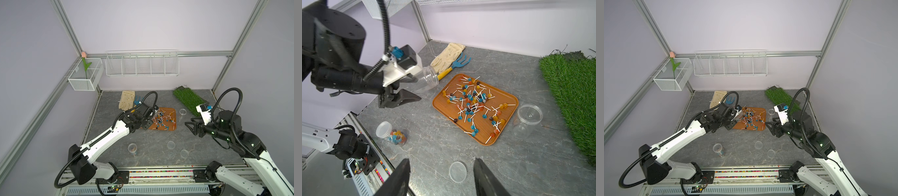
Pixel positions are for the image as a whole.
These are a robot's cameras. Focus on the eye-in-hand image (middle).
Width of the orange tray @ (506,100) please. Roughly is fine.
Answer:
Close to 31 cm.
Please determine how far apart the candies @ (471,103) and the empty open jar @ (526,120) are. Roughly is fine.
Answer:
Best guess: 22 cm.
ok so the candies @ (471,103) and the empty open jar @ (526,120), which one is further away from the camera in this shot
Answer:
The candies, it's more distant.
